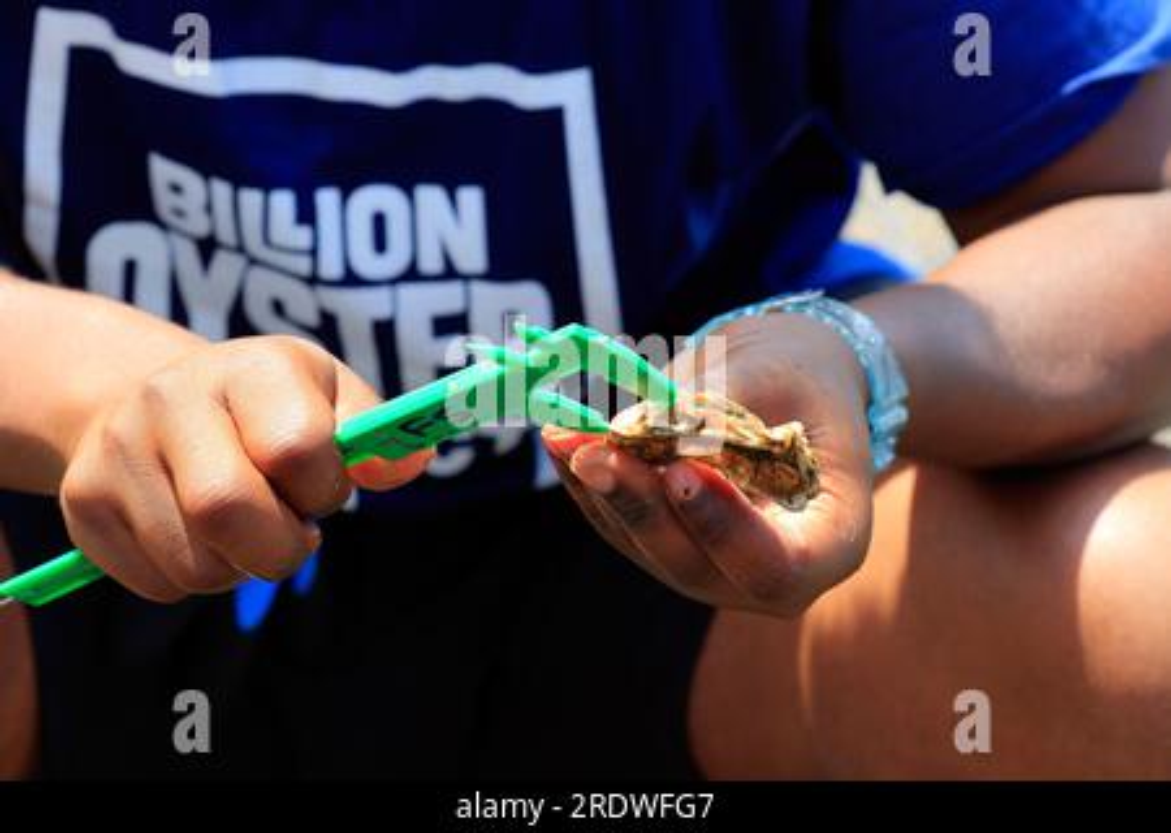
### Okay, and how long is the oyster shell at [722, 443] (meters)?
0.049

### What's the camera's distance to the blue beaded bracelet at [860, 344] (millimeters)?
710

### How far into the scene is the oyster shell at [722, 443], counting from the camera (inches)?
24.1

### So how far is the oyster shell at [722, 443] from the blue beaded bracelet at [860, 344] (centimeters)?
11.2

